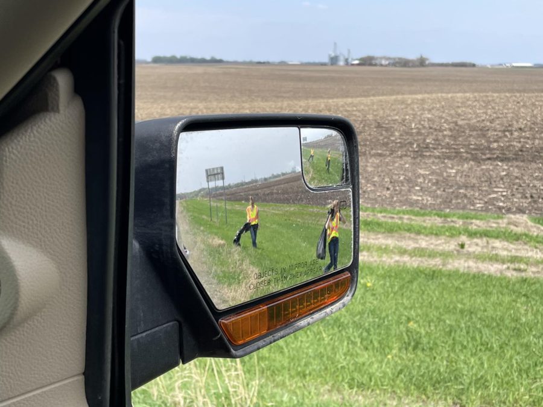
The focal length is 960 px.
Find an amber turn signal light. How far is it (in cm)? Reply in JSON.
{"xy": [283, 309], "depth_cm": 112.7}
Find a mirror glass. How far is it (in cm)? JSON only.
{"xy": [255, 214], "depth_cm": 107.7}
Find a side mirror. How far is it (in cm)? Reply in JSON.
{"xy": [238, 233], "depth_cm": 105.2}
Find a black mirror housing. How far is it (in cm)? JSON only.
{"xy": [169, 274], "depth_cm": 100.5}
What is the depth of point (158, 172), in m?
1.005
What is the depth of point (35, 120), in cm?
90.2
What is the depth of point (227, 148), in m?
1.078
